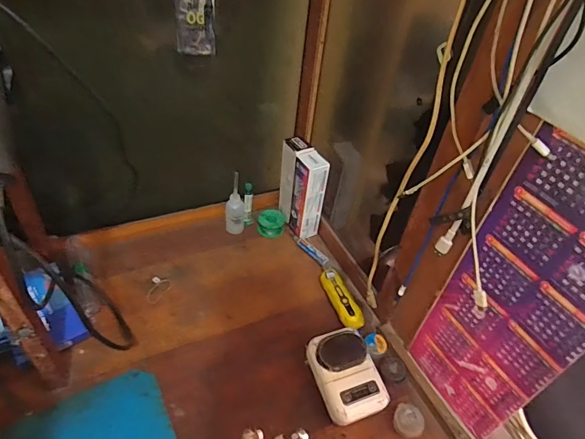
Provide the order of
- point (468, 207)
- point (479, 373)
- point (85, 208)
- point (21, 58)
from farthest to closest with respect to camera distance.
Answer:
point (85, 208) → point (21, 58) → point (479, 373) → point (468, 207)

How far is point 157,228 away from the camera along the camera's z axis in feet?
2.586

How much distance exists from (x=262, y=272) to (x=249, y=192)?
0.532 feet

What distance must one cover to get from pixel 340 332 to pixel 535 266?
0.282 metres

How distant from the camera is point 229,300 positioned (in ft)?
2.234

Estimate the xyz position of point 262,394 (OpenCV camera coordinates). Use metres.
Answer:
(-0.042, 0.248, 0.561)

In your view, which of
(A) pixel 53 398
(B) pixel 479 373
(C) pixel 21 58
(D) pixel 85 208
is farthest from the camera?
(D) pixel 85 208

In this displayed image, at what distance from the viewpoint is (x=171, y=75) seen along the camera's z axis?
2.623ft

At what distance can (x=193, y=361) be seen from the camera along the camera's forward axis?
0.593 meters

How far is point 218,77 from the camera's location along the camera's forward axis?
82.4 centimetres

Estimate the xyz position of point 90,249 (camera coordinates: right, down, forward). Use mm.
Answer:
(-369, 55, 722)

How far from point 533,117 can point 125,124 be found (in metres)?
0.707

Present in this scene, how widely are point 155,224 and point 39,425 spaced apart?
382mm

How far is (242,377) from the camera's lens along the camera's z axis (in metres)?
0.577

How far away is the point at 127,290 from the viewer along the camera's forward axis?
0.679 m

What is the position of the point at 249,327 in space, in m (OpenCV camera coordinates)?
(-0.070, 0.176, 0.647)

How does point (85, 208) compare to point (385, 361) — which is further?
point (85, 208)

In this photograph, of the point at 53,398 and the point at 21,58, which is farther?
the point at 21,58

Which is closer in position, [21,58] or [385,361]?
[385,361]

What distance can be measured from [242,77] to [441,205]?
0.538m

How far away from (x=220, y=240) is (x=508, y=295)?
1.736 ft

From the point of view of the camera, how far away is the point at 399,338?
2.094 feet

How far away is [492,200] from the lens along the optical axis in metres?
0.416
